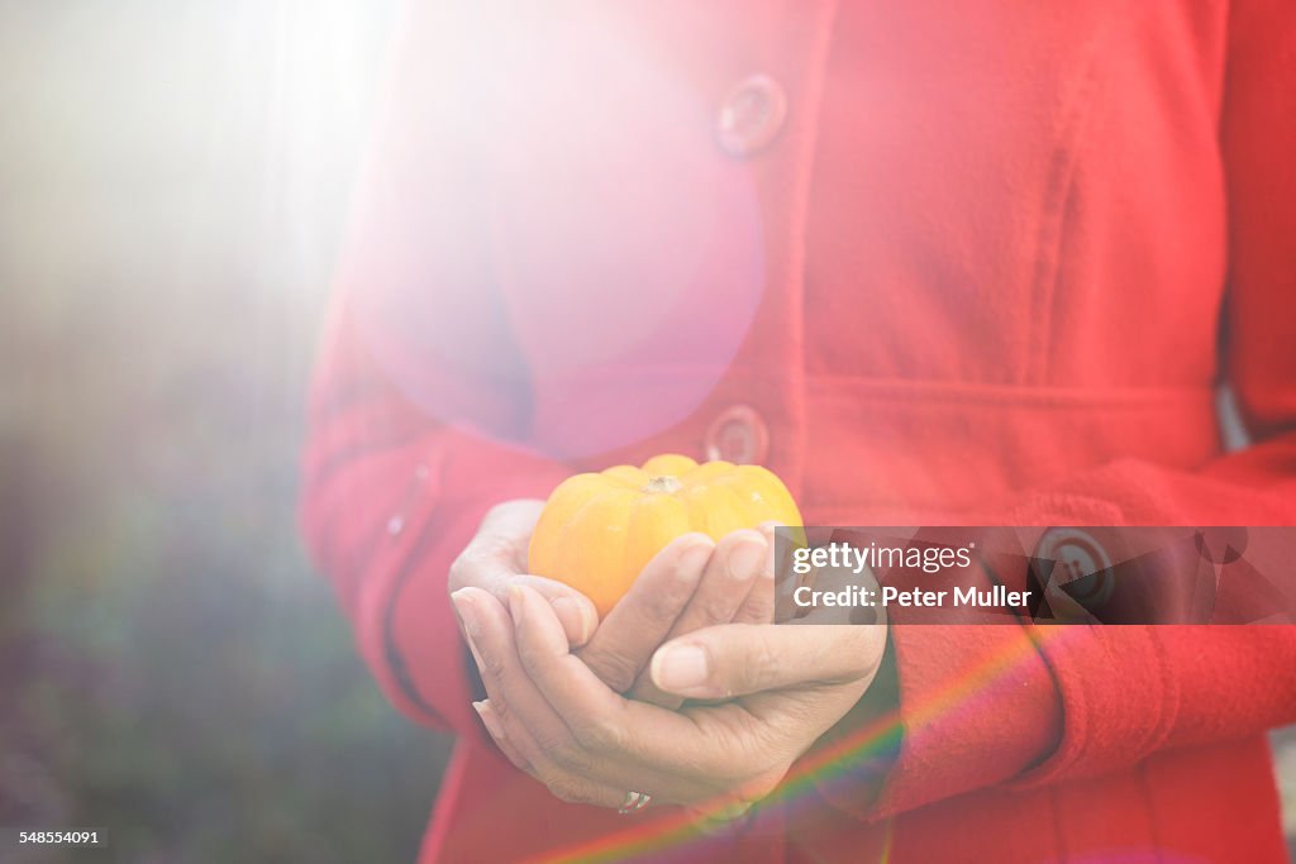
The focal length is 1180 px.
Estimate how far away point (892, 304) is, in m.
0.448
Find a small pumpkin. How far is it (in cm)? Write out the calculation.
Pixel: (647, 519)
Edges: (528, 552), (778, 480)
Size in pixels = sqrt((778 - 528)^2 + (552 - 480)^2) = 260 px
Actual size ≈ 8.4 cm
Depth = focal length * actual size / size in pixels = 1180 * 8.4 / 260 = 38.1 cm
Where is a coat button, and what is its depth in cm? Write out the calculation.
Pixel: (1076, 573)
Edges: (1062, 529), (1090, 614)
Size in pixels = sqrt((1090 - 1062)^2 + (614 - 529)^2) = 89 px
Actual size ≈ 2.9 cm
Depth = focal length * actual size / size in pixels = 1180 * 2.9 / 89 = 38.4 cm
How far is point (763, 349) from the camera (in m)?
0.448
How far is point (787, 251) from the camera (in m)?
0.443
